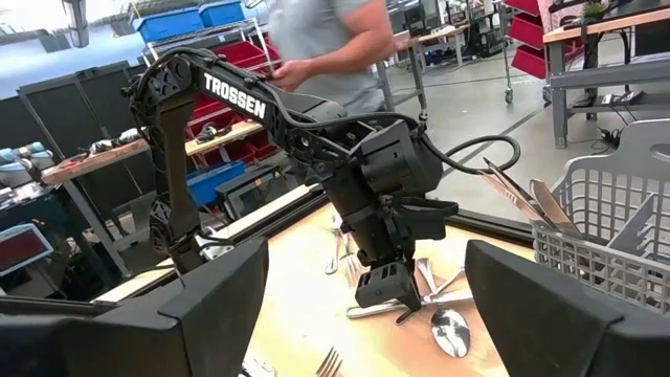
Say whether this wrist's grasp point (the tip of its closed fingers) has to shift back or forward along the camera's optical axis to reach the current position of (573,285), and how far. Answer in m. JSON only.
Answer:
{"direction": "back", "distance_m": 0.036}

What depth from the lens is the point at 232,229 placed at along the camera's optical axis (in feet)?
2.680

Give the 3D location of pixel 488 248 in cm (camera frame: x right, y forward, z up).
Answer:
(4.3, 9.6, -1.7)

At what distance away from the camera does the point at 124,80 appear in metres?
3.687

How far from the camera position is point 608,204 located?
1.078ft

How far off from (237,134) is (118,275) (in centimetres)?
138.5

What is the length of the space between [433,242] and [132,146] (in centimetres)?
237.1

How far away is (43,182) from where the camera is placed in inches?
84.01

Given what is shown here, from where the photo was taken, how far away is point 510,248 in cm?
48.0

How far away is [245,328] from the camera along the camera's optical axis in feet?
0.287

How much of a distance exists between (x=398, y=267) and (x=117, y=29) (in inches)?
187.55

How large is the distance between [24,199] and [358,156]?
251.1 cm

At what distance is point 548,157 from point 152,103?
8.846 ft

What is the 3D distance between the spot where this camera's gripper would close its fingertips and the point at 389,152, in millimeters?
244

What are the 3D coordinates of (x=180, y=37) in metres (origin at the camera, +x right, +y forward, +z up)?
(-1.506, 3.240, 1.479)

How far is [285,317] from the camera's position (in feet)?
1.622

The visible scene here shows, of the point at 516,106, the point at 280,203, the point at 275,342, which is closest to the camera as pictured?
the point at 275,342

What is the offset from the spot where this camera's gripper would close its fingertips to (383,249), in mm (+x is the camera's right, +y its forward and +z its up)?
(44, 283, -50)

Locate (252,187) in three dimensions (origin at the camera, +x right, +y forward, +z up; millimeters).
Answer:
(-605, 2449, 18)

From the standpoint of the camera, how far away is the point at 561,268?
0.301 metres

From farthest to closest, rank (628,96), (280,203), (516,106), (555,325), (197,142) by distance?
(516,106), (197,142), (628,96), (280,203), (555,325)

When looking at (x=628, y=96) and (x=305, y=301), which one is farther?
(x=628, y=96)

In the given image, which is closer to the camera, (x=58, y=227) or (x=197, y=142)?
(x=58, y=227)

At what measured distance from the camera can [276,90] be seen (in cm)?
39.7

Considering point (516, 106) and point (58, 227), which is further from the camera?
point (516, 106)

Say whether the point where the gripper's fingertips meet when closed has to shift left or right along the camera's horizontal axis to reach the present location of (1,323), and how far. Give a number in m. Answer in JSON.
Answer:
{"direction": "left", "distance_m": 0.046}

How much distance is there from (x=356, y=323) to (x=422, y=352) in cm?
9.8
